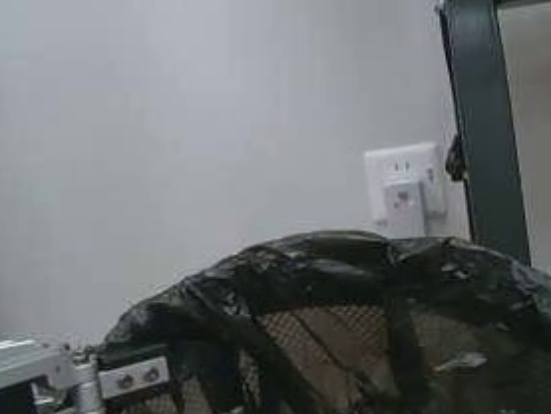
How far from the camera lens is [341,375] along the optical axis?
318 mm

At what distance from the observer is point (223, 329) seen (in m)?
0.314

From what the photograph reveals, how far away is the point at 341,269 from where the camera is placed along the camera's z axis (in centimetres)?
31.3

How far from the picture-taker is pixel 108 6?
932mm

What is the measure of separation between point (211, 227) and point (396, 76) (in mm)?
288

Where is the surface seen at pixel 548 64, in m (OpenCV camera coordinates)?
(0.298, -0.155, 0.838)

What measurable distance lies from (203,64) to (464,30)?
0.386m

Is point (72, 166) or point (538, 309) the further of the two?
point (72, 166)

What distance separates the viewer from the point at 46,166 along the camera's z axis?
39.16 inches

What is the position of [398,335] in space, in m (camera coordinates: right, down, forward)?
(0.050, 0.052, 0.311)

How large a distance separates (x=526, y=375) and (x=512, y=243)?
338 millimetres

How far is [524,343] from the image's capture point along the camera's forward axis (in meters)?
0.276

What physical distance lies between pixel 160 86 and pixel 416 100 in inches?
11.86

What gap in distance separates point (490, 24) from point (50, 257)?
651mm

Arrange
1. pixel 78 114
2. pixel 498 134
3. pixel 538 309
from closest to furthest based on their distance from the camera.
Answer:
pixel 538 309
pixel 498 134
pixel 78 114

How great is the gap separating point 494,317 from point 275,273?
0.291 feet

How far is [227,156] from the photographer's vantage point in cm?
94.1

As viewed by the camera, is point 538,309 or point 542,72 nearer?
point 538,309

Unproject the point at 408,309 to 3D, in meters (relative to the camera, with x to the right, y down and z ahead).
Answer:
(0.054, 0.041, 0.308)

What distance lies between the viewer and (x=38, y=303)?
41.04 inches

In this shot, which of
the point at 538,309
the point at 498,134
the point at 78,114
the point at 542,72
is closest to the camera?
the point at 538,309

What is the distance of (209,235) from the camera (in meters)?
0.969

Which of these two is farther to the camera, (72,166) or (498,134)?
(72,166)
